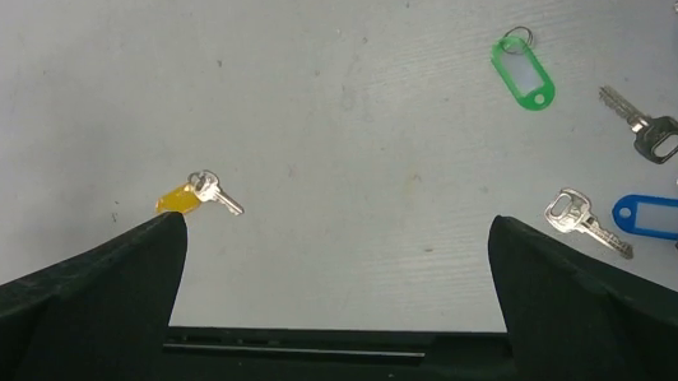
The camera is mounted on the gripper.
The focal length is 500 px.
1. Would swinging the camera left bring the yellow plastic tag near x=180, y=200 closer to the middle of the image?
yes
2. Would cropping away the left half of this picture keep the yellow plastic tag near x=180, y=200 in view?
no
